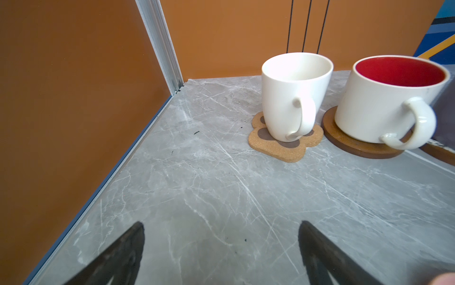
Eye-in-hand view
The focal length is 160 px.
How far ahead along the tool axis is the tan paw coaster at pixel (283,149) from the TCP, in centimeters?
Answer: 15.1 centimeters
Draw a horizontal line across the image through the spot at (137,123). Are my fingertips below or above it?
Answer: below
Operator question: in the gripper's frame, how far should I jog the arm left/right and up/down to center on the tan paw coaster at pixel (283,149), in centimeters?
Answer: right by 9.8 centimeters and down by 3.4 centimeters
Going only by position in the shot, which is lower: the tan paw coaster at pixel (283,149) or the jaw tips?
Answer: the jaw tips
